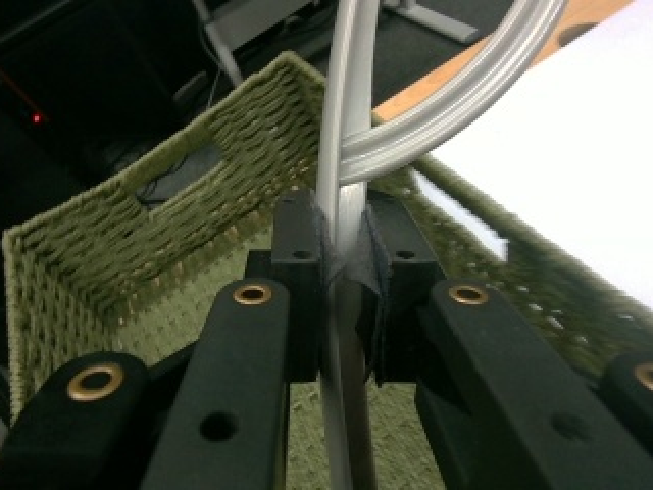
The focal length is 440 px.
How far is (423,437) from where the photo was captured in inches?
10.52

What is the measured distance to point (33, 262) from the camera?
0.326 metres

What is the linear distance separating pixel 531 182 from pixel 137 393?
36.1cm

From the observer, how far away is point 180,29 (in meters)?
1.446

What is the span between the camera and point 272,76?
35.2cm

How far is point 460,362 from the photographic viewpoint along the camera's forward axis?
6.6 cm

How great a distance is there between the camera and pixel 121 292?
391 millimetres

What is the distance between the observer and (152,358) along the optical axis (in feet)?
1.146

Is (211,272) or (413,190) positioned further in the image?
(211,272)

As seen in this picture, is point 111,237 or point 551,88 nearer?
point 111,237

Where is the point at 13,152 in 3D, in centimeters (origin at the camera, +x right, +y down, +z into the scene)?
(-83.9, -24.9, 114.0)

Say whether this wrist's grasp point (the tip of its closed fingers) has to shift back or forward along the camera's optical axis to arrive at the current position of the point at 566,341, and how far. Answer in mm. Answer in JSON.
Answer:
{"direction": "forward", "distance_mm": 115}

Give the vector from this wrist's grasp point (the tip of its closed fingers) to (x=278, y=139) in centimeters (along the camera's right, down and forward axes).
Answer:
(-4.7, -9.5, 27.7)

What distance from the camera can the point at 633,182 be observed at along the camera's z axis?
1.094 ft

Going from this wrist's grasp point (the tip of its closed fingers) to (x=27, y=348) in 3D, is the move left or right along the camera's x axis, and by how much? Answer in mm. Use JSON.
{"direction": "left", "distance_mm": 187}

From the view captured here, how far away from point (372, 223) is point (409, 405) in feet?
0.703

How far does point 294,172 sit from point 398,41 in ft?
4.943

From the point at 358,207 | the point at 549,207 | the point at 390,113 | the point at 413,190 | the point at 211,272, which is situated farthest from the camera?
the point at 390,113

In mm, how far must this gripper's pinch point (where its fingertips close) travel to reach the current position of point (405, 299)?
31

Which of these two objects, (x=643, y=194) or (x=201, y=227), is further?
(x=201, y=227)

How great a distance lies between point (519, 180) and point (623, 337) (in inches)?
7.84

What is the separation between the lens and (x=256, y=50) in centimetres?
189.3

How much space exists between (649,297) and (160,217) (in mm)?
358

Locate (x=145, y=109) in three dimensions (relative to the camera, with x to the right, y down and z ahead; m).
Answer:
(-0.652, -0.489, 1.562)

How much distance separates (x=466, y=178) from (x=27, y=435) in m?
0.371

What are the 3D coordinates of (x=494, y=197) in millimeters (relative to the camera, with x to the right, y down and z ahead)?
(134, -39, 361)

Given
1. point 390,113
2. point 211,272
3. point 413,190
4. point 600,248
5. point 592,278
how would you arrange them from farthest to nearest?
1. point 390,113
2. point 211,272
3. point 600,248
4. point 413,190
5. point 592,278
